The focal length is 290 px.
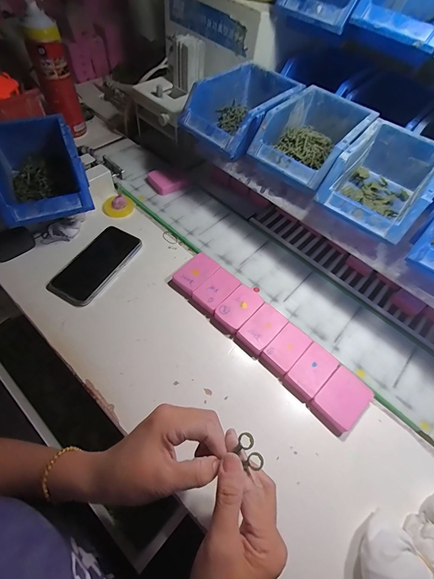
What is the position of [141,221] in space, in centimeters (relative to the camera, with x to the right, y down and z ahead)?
(-13.7, -12.5, 53.5)

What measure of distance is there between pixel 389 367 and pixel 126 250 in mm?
441

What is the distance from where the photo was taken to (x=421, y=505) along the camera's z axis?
1.117ft

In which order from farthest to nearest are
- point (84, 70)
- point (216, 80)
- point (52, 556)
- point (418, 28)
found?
point (84, 70) > point (216, 80) > point (418, 28) > point (52, 556)

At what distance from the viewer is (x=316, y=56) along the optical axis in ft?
1.799

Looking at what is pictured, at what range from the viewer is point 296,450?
362 mm

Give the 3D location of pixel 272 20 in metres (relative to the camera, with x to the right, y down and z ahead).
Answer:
(0.092, -0.442, 0.481)

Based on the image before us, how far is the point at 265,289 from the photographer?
475 millimetres

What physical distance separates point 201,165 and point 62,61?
0.327m

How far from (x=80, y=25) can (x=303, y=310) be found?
3.002 ft

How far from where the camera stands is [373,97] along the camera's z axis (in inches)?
22.30

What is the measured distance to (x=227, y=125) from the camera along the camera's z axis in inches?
20.59

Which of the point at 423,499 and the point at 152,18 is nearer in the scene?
the point at 423,499

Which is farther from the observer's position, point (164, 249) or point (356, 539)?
point (164, 249)

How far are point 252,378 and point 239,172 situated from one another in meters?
0.320

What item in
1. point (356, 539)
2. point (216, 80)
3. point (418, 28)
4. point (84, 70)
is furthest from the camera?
point (84, 70)

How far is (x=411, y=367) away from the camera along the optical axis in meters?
0.425

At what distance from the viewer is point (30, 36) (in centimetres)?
55.6

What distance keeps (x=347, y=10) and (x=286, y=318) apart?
1.459ft

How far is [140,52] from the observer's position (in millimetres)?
840

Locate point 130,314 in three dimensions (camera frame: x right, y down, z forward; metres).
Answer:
(-0.130, 0.037, 0.440)

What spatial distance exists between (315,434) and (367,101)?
60.8 centimetres
